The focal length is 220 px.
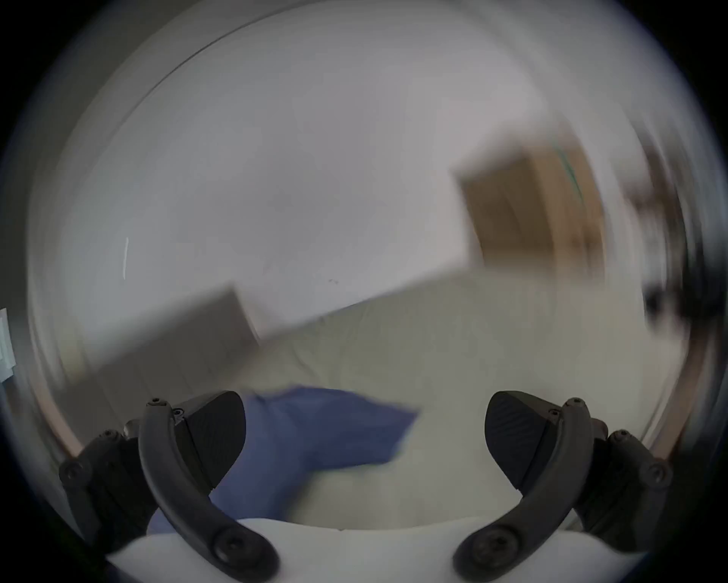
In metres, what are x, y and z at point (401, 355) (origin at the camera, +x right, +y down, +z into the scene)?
(0.102, 0.172, 0.564)

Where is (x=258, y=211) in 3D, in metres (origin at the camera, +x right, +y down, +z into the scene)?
(-0.622, -0.476, 1.113)

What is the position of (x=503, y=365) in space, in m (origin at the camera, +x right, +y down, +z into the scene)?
(0.303, 0.159, 0.390)

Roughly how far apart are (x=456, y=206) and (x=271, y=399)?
1.296 m

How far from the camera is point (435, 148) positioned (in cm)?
105.2

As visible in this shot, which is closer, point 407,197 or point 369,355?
point 369,355

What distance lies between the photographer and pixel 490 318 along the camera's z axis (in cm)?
58.4

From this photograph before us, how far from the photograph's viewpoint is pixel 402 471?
9.74 inches

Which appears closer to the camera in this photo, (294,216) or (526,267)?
(526,267)

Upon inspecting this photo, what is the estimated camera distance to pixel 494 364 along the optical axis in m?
0.404

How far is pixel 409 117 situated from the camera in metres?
0.992

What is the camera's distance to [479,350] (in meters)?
0.473

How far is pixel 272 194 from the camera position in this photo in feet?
3.589

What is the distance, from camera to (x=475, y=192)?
1.085 m

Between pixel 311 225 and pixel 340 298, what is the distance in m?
0.453

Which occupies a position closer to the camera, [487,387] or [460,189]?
[487,387]

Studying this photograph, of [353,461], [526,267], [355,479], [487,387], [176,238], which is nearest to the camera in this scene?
[355,479]

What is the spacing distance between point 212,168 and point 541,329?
1.790 m

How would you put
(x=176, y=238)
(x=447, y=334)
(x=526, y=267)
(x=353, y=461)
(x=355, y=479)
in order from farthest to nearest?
(x=176, y=238) > (x=526, y=267) > (x=447, y=334) > (x=353, y=461) > (x=355, y=479)

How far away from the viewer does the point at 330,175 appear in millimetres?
1084

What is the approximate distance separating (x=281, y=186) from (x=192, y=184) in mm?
692

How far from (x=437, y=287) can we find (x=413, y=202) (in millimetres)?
513

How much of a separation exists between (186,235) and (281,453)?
1.471 meters
